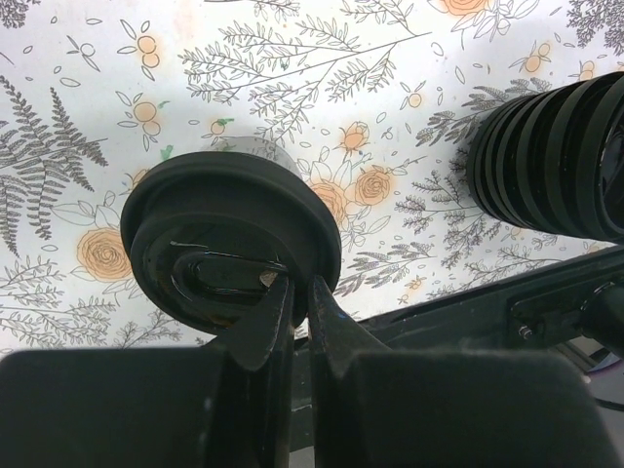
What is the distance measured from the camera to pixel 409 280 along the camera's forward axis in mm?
318

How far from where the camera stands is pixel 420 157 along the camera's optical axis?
0.275 metres

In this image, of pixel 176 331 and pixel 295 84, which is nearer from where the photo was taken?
pixel 295 84

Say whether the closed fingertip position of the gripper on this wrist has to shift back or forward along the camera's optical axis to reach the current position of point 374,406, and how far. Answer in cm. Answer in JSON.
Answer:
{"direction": "back", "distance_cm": 10.9}

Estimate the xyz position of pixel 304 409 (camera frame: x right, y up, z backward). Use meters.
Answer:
(0.000, -0.159, -0.353)

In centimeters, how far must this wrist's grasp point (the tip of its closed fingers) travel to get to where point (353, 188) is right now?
14.1

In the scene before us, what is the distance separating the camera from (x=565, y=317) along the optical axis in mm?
365

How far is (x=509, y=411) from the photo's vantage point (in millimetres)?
30

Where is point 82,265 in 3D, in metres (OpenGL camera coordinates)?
(-0.150, -0.019, -0.257)

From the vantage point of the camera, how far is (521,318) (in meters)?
0.356

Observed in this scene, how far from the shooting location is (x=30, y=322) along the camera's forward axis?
0.871ft

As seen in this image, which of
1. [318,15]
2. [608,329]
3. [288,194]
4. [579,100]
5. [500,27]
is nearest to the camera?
[288,194]

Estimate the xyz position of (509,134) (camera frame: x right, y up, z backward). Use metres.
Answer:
(0.121, 0.061, -0.224)

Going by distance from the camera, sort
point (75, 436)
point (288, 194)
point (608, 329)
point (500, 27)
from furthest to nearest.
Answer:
point (608, 329) > point (500, 27) > point (288, 194) > point (75, 436)

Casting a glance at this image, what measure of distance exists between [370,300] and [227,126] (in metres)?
0.178

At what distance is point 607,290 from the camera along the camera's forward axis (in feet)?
1.155

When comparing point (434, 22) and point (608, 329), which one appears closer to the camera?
point (434, 22)

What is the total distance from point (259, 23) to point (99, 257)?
0.182m

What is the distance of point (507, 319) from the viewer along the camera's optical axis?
360 millimetres

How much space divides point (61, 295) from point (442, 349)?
320mm

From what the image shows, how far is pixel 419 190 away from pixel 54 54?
24.6 cm

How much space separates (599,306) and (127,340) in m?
0.412

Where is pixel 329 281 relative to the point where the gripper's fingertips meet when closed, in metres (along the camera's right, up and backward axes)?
(0.011, 0.001, -0.003)

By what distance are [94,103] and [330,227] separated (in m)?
0.171

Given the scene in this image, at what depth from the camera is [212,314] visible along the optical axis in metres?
0.157

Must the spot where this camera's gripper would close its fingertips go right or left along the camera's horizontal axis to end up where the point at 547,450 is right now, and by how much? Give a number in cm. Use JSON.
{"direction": "right", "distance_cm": 2.0}

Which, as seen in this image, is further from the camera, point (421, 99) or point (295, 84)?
point (421, 99)
